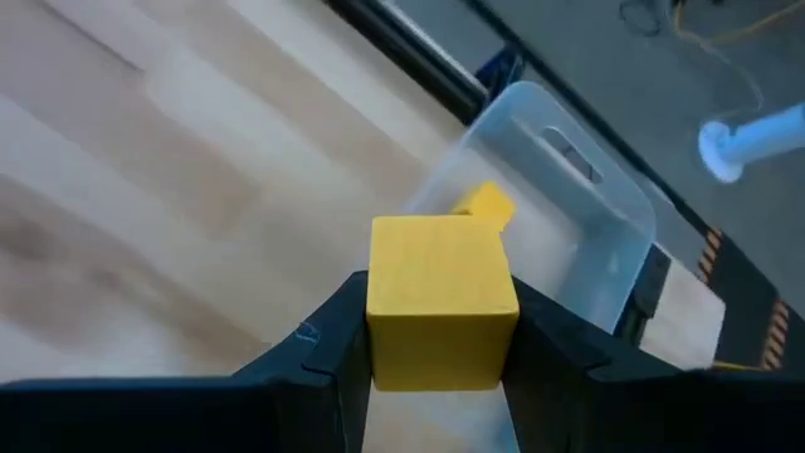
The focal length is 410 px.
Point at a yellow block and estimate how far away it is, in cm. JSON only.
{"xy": [443, 308], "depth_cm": 8.0}
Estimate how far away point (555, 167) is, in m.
0.324
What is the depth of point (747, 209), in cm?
195.9
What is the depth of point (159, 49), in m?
0.252
